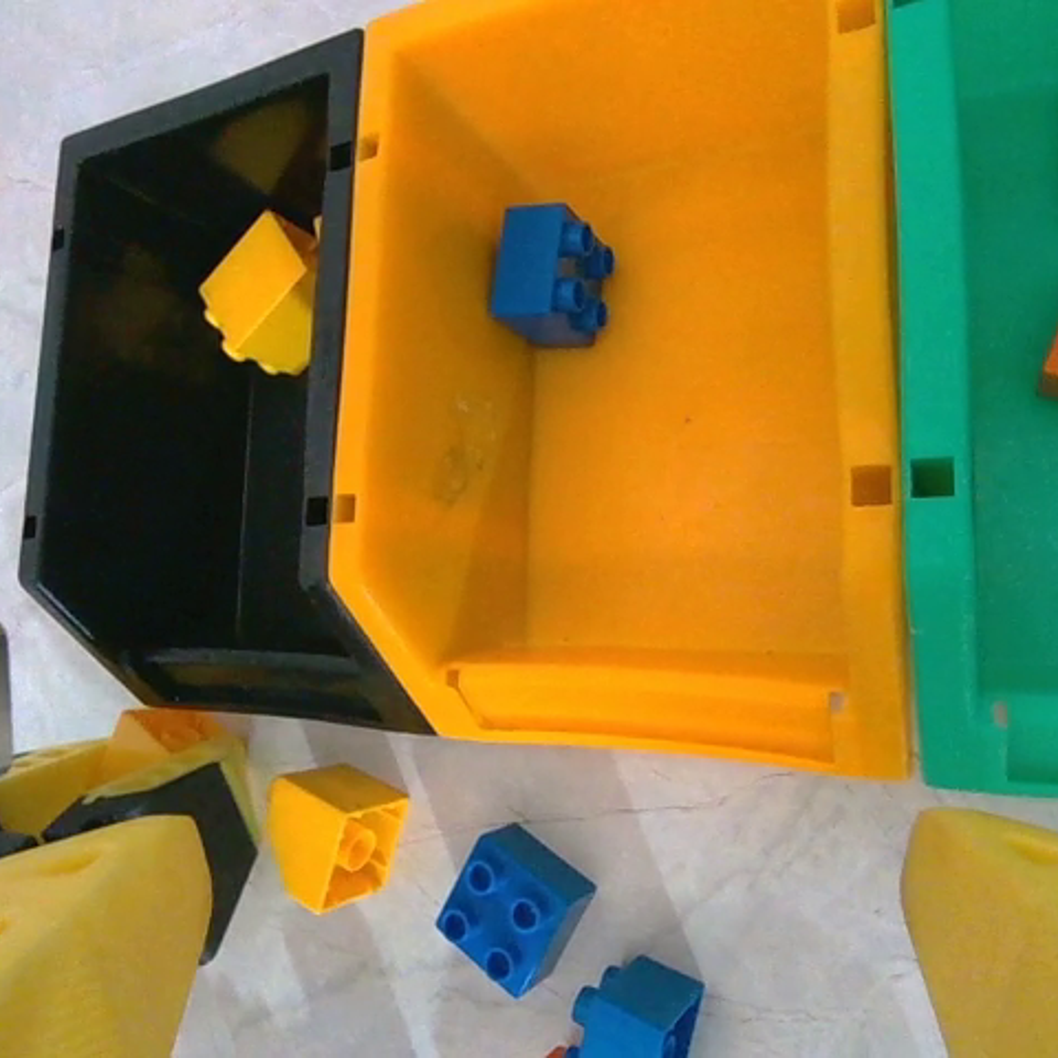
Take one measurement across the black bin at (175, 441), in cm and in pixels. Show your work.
Physical size ≈ 18.2 cm
Edges: (169, 101), (230, 711)
Size in pixels = √((230 − 169)² + (711 − 101)²) = 613 px
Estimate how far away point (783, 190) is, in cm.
23.7
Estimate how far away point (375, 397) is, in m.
0.200
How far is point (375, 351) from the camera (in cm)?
20.1
